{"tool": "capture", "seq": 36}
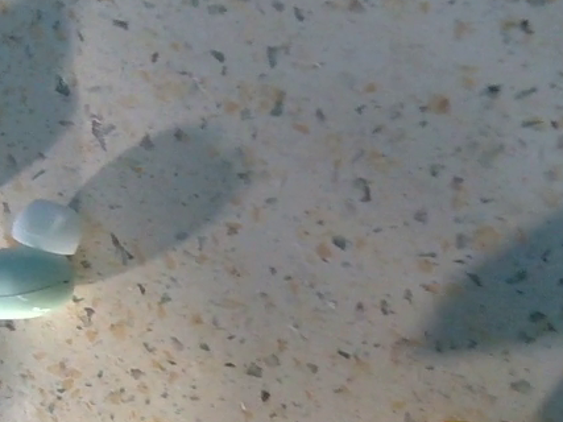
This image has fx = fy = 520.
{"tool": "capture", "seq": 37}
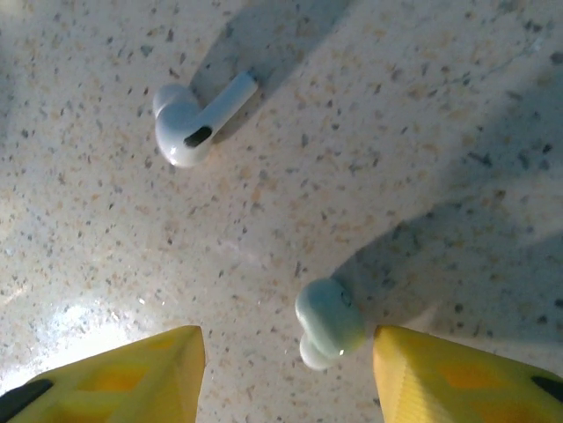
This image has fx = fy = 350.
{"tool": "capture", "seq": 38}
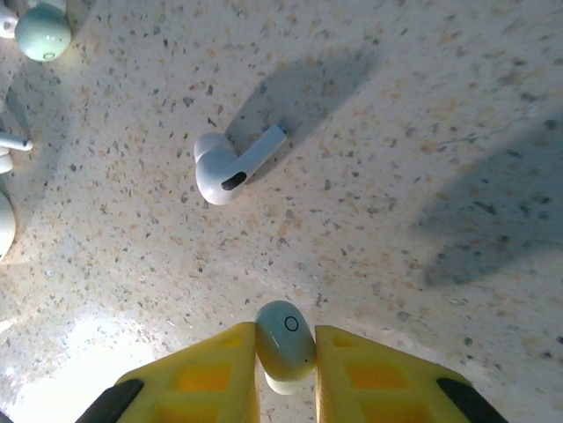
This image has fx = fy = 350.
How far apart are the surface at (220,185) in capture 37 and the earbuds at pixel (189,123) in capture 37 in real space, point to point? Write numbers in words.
one inch
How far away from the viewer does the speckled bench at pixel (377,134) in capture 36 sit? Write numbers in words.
four inches
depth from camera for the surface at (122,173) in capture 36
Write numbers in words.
four inches
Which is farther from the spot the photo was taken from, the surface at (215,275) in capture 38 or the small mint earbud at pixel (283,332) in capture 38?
the surface at (215,275) in capture 38
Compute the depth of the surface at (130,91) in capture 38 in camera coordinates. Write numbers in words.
five inches
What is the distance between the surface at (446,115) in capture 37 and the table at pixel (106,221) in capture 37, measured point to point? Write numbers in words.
five inches
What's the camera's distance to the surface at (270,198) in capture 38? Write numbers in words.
four inches
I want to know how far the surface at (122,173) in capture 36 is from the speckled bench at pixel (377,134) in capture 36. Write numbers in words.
two inches
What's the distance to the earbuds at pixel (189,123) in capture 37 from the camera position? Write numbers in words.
three inches
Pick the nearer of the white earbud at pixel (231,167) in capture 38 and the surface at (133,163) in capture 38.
the white earbud at pixel (231,167) in capture 38
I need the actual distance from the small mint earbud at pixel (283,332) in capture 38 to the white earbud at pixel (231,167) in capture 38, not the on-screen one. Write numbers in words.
two inches
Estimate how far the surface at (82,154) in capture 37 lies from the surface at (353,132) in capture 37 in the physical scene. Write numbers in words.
four inches
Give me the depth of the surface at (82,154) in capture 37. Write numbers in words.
five inches
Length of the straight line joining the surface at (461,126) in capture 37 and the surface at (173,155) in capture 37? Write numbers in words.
three inches
